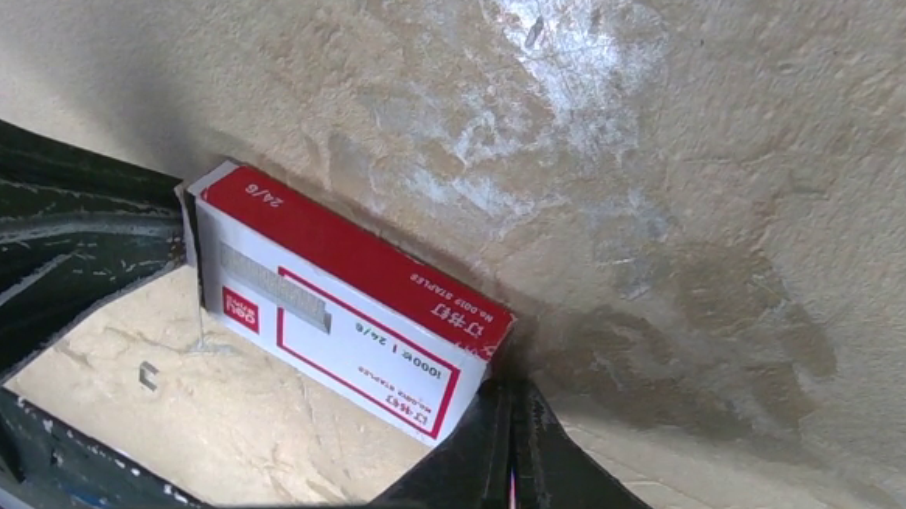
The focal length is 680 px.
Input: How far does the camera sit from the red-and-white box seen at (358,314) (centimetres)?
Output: 13.4 cm.
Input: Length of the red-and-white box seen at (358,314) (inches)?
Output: Best guess, 2.7 in.
